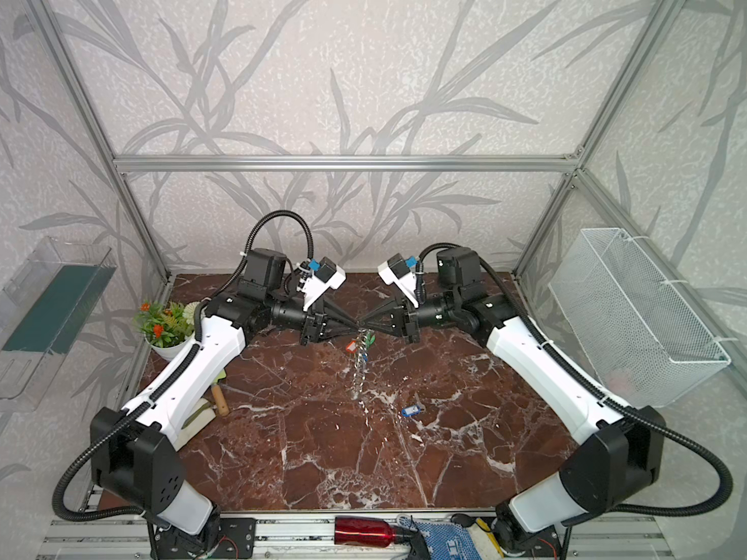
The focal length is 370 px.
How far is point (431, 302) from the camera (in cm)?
65.2
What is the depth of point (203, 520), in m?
0.635
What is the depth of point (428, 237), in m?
1.194
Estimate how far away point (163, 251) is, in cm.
121.2
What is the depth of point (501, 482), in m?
0.826
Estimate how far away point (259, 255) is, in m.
0.613
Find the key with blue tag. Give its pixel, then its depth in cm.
(414, 410), 92.7 cm
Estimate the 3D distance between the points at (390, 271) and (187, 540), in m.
0.608
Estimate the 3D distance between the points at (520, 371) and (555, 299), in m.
0.479
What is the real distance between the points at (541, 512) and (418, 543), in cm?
25.1
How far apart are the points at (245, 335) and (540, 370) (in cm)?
41.7
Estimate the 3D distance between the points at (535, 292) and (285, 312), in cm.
95.3
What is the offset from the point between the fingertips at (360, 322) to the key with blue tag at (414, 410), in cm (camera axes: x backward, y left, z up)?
-23.4, -15.6, -22.8
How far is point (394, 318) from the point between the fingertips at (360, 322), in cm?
6.3
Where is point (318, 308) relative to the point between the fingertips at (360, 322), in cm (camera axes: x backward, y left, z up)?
4.6, 7.6, 2.7
